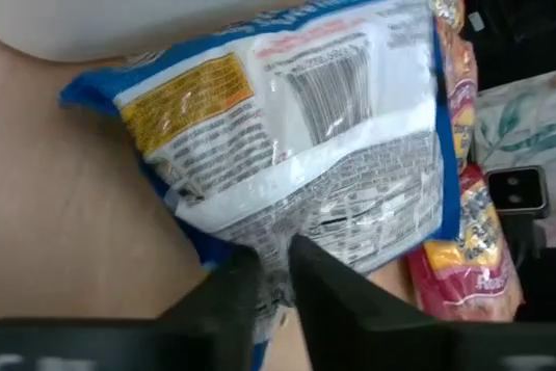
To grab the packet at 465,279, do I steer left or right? right
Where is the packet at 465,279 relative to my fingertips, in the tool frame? right by 133 mm, down by 70 mm and forward by 85 mm
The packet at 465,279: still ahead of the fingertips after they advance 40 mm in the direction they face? yes
